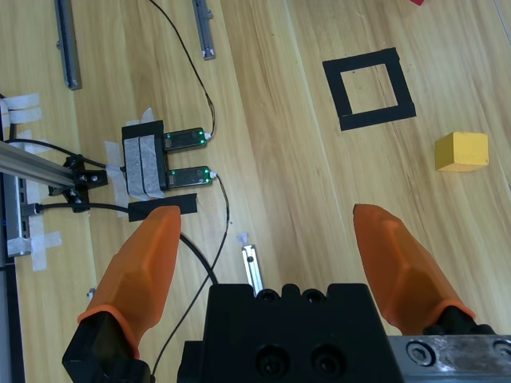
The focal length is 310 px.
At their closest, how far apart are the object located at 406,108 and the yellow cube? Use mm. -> 45 millimetres
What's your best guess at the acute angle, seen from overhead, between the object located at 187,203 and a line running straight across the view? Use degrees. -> 8°
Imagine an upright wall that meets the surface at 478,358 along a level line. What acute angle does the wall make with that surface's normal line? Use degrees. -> 46°
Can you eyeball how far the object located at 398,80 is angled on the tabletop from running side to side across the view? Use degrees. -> 77°
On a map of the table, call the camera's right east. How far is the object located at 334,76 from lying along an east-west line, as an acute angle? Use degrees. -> 76°
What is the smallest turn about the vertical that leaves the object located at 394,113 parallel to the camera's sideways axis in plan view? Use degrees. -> 12°
